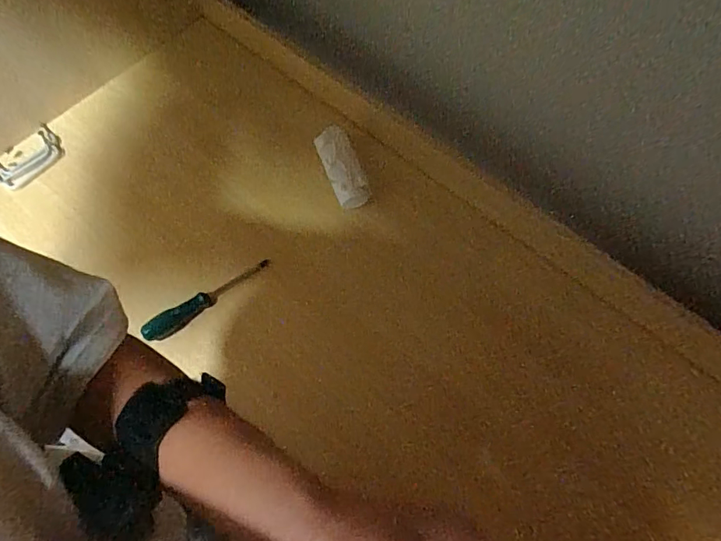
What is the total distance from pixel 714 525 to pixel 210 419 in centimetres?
62.5

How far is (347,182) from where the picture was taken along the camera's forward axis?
69.7 cm

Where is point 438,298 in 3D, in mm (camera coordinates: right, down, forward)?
(110, 41, 679)

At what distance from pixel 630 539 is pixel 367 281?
461 millimetres

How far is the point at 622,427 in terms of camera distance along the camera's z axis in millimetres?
644

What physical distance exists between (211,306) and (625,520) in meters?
0.606

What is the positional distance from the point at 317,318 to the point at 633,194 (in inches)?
17.16

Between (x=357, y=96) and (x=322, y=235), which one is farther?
(x=357, y=96)

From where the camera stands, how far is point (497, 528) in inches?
24.77

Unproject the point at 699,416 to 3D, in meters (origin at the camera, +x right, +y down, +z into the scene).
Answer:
(0.425, 0.184, 0.617)

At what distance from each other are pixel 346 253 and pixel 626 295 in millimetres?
382

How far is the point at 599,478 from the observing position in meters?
0.639

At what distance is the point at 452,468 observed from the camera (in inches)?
25.88

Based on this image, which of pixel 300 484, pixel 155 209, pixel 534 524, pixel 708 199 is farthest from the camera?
pixel 155 209

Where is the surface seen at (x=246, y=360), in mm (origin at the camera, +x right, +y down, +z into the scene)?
(-167, 130, 653)

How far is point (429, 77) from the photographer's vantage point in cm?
75.9

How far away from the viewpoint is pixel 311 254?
682 mm

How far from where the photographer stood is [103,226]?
0.687m

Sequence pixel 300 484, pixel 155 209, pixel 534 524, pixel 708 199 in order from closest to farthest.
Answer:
pixel 300 484 → pixel 708 199 → pixel 534 524 → pixel 155 209

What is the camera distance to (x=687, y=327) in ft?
2.048

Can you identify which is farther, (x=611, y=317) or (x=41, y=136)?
(x=41, y=136)

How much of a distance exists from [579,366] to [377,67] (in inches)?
21.20
